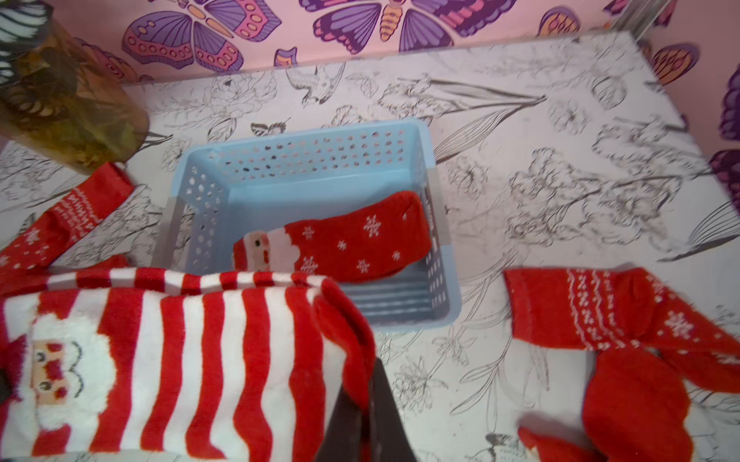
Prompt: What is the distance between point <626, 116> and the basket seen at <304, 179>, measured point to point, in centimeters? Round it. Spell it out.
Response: forty-seven centimetres

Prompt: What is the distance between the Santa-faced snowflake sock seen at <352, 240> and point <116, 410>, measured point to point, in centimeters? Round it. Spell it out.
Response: twenty-three centimetres

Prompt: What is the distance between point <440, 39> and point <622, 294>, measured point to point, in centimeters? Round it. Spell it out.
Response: forty-six centimetres

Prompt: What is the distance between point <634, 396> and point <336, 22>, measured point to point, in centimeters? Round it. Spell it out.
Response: sixty-one centimetres

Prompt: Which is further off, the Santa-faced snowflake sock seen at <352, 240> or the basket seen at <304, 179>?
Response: the basket

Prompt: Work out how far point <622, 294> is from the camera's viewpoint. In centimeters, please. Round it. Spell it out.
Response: twenty-seven centimetres

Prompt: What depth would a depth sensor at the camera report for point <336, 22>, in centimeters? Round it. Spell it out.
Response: forty-five centimetres

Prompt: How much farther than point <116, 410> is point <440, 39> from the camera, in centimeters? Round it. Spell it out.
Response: thirty-four centimetres

